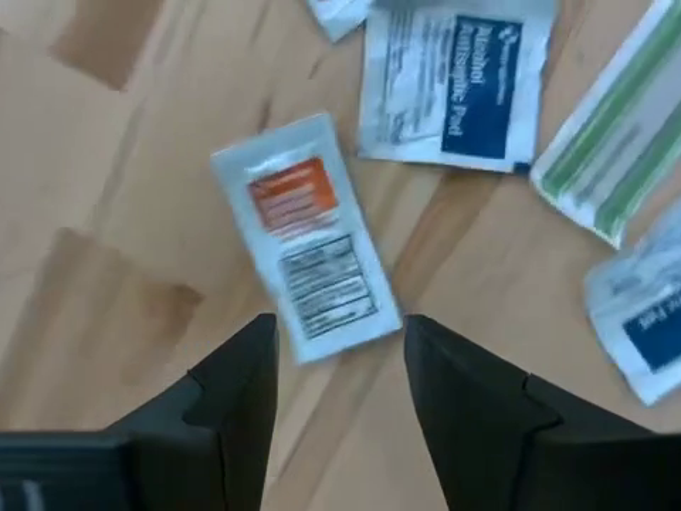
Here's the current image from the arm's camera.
Is it left or right that the dark-blue label seen at (458, 83) needs to move in order to be horizontally centred in the image? Return JSON.
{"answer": "left"}
From the gripper's fingertips, which is farther away: the orange label seen at (294, 195) or the green-and-white strip seen at (634, 121)? Return JSON.
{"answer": "green-and-white strip"}
Moving the gripper 4 inches ahead, are its fingertips left short of the dark-blue label seen at (458, 83)? Return JSON.
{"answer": false}
In this photo, which way must the orange label seen at (294, 195) travel vertically to reach the dark-blue label seen at (458, 83): up or down? Return JSON.
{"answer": "up"}
